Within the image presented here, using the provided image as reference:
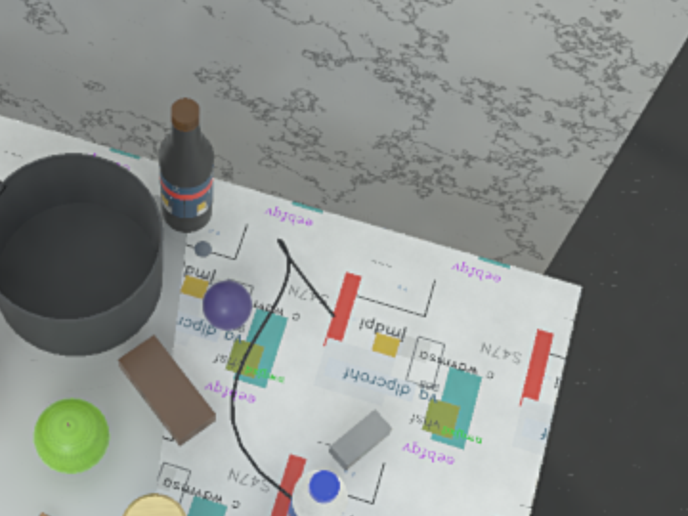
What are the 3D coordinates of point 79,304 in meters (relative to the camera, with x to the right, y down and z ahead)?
(-0.301, 0.053, 1.483)

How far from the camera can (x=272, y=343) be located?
1.493 m

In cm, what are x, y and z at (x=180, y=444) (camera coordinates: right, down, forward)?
(-17.8, 20.3, 142.6)

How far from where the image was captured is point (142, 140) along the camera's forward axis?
1987mm

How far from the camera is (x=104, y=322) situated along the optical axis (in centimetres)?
138.2

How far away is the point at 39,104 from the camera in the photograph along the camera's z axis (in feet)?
6.474

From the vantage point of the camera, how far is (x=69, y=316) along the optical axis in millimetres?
1476

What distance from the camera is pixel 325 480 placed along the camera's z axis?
1279 millimetres

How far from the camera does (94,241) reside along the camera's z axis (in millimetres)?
1517

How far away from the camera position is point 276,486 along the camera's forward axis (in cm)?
142.2

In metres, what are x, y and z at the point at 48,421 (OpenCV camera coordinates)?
(-0.308, 0.171, 1.358)

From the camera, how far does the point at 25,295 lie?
148.1 centimetres

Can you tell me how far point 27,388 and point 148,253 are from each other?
0.210 meters
